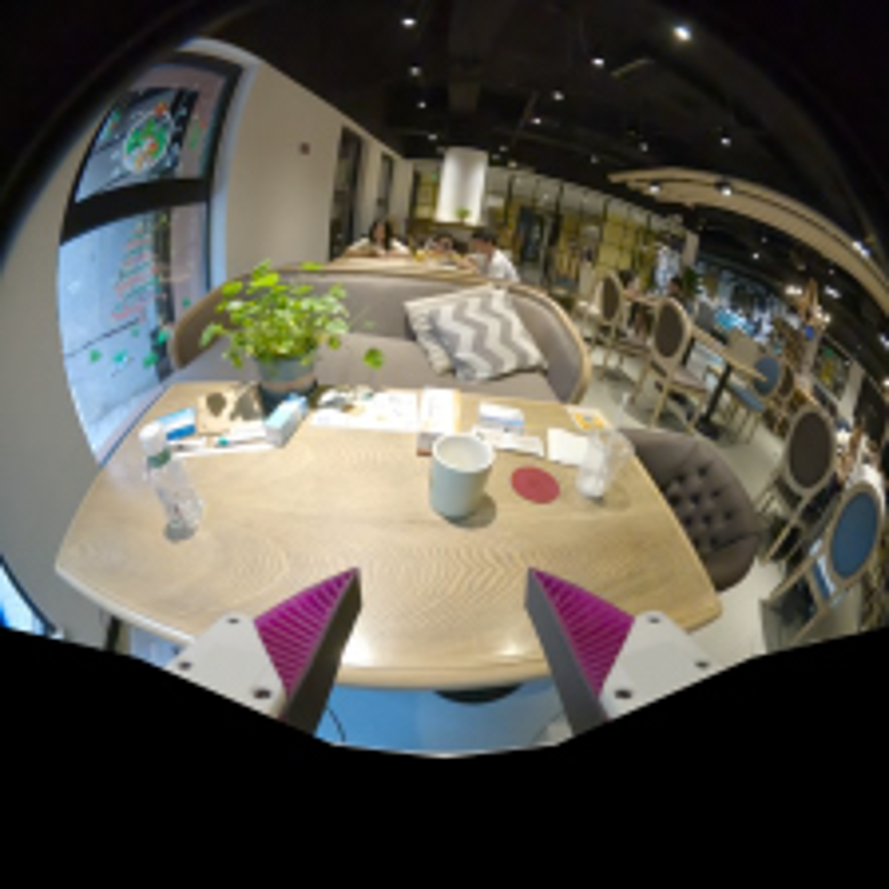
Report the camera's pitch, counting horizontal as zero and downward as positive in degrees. 37
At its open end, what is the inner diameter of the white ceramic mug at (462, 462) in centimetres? 7.8
